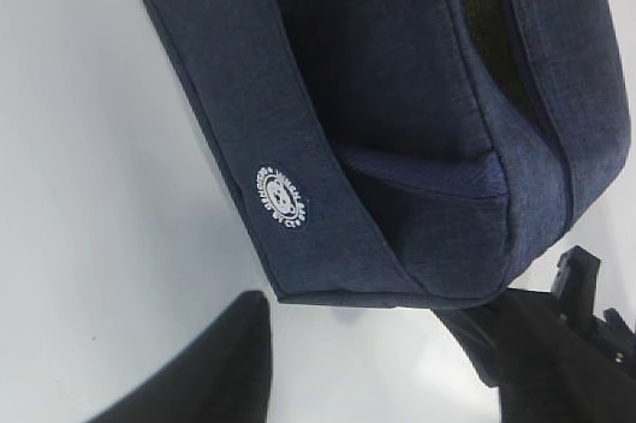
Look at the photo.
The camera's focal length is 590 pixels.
Query: Where's the round white logo relative to the claw, left or right?
(A) left (B) right
Result: A
Query: Going 3 inches along the direction the fingers point: short of the round white logo still?
(A) No (B) Yes
Result: B
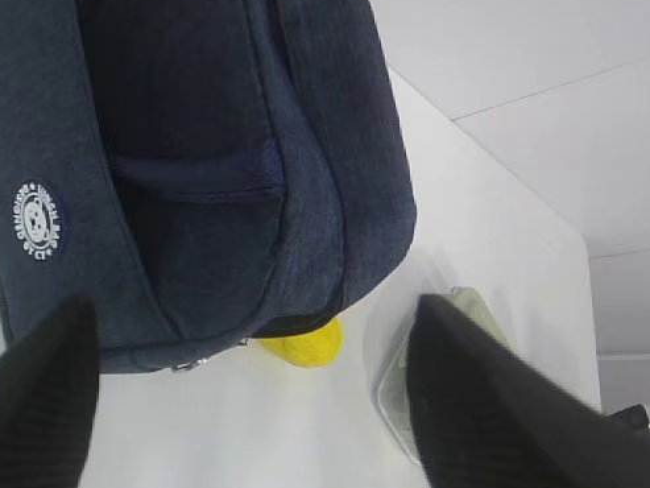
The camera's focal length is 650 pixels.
Query: Where's the bag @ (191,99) relative to the claw, left or right?
(A) right (B) left
Result: B
Query: Going 7 inches along the direction the fingers point: short of the bag still?
(A) Yes (B) No
Result: B
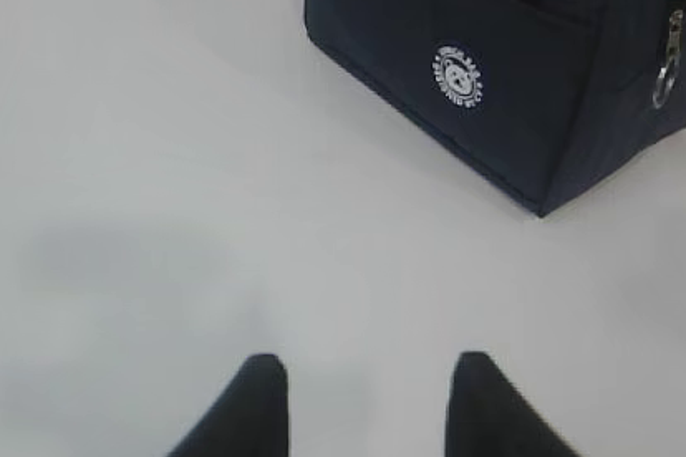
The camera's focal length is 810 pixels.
Query: Where's the lunch bag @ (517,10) relative to the claw, left or right?
(A) left (B) right
Result: B
Query: Going 6 inches along the direction the fingers point: short of the lunch bag still?
(A) Yes (B) No
Result: A
